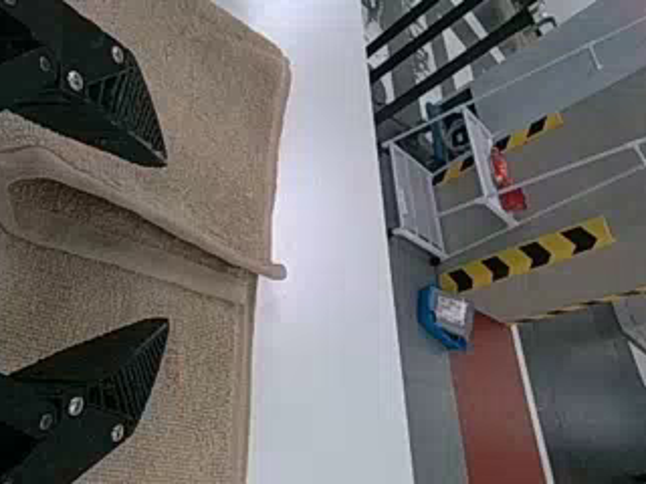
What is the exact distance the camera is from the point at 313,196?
15.37 inches

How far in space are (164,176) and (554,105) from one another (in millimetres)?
2300

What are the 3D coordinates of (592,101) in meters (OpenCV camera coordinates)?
(1.244, -0.648, 1.991)

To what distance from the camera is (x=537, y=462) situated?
7.706 feet

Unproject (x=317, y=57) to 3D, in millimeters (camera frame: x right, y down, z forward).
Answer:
(-6, -206, 487)

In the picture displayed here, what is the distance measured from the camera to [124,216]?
245mm

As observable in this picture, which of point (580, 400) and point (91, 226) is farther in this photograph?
point (580, 400)

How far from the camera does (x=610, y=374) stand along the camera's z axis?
167.60 inches

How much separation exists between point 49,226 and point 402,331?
5.737ft

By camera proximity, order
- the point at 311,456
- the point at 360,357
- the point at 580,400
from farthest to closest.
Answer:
the point at 580,400 → the point at 360,357 → the point at 311,456

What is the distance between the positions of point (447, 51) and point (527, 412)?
127.61 inches

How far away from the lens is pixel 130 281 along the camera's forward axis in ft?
0.790

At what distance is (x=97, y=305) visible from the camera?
0.226 metres

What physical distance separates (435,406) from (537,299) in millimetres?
946

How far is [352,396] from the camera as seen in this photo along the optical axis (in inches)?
12.89

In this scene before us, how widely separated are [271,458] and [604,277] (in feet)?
7.642

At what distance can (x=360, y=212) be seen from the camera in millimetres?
429

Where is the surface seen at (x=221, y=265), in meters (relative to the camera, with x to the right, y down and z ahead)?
(-0.064, 0.015, 0.276)

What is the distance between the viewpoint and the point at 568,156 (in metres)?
1.987

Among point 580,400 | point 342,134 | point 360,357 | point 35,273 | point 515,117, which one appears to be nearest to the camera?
point 35,273

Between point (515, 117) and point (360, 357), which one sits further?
point (515, 117)

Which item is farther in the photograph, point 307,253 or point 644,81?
point 644,81

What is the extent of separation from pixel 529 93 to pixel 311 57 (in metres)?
2.113
